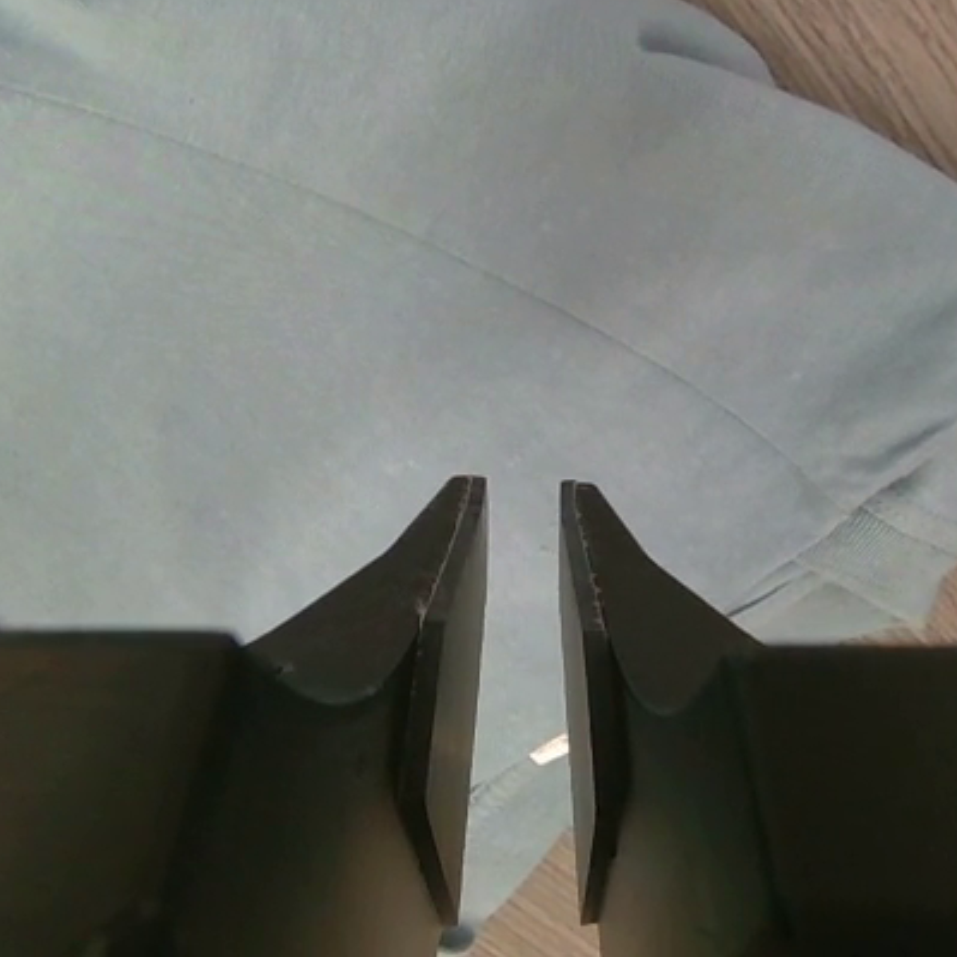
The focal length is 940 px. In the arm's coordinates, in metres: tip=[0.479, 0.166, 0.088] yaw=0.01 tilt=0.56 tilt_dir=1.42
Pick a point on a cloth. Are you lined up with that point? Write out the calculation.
Cloth: at (253, 173)
Where the gripper would land: (493, 370)
Gap right in the picture ≈ -0.050 m
Gap up in the picture ≈ 0.043 m
Picture right, in the arm's axes = (cos(yaw), sin(yaw)) = (cos(0.01), sin(0.01)) = (1.000, 0.010)
Picture up, in the arm's axes = (-sin(yaw), cos(yaw)) = (-0.010, 1.000)
Move = gap right × picture right + gap up × picture up = -0.050 × (1.000, 0.010) + 0.043 × (-0.010, 1.000) = (-0.050, 0.042) m
Target = tip + move = (0.479, 0.166) + (-0.050, 0.042) = (0.429, 0.208) m
Length of the move = √((-0.050)² + 0.042²) = 0.065 m
Lined up (within 0.02 m)? 0.065 ≥ 0.02, so no
